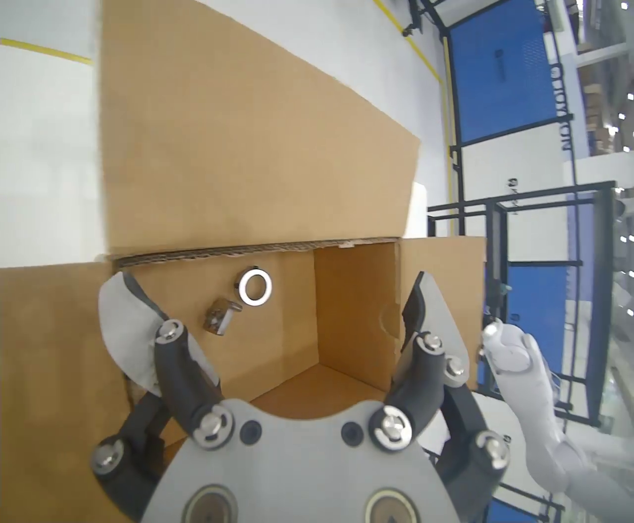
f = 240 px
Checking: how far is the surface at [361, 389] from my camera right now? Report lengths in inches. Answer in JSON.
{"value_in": 14.1}

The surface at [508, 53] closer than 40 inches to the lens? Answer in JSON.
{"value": false}

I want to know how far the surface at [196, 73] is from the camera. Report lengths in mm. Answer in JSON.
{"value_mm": 108}

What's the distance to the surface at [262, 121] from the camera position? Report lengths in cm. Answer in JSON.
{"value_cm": 13.7}

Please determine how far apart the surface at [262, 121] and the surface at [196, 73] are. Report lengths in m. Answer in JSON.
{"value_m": 0.040}

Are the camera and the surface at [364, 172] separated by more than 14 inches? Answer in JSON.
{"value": false}

